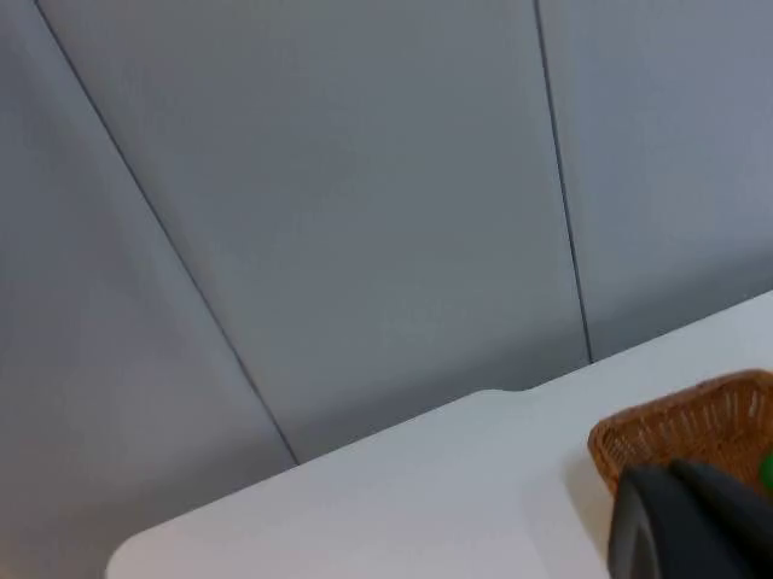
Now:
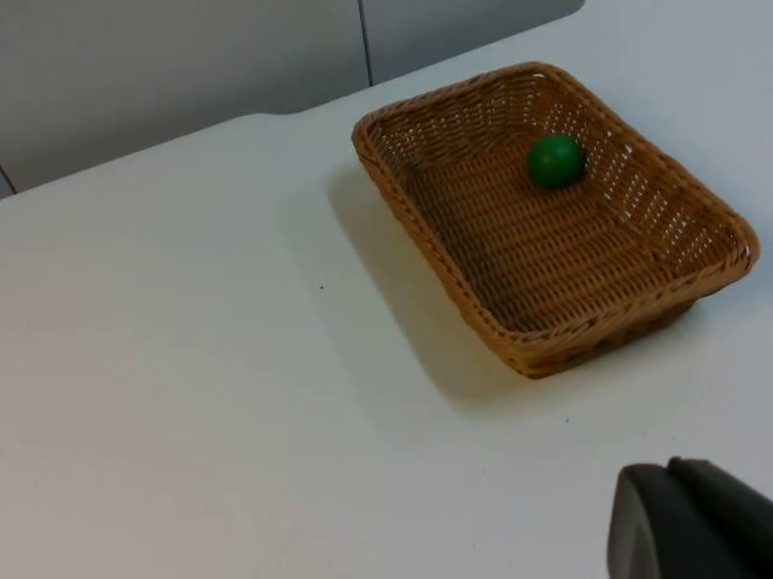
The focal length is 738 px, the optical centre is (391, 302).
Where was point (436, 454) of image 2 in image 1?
out of view
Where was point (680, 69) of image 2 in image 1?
out of view
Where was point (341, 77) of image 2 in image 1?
[562, 346]
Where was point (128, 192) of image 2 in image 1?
[388, 469]
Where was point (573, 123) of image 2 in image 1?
out of view
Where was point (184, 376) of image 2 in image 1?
out of view
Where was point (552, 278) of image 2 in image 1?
out of view
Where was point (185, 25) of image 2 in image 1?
[434, 326]
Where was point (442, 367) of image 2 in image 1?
out of view
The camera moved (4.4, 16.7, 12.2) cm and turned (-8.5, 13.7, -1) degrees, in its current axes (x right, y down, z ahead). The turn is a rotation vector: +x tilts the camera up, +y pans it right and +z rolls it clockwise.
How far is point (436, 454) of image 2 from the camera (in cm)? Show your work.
Same point in image 1: out of view, so can't triangulate
Depth by eye ≈ 48.3 cm
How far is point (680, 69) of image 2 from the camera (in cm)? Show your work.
Same point in image 1: out of view, so can't triangulate
Depth by eye ≈ 75.3 cm
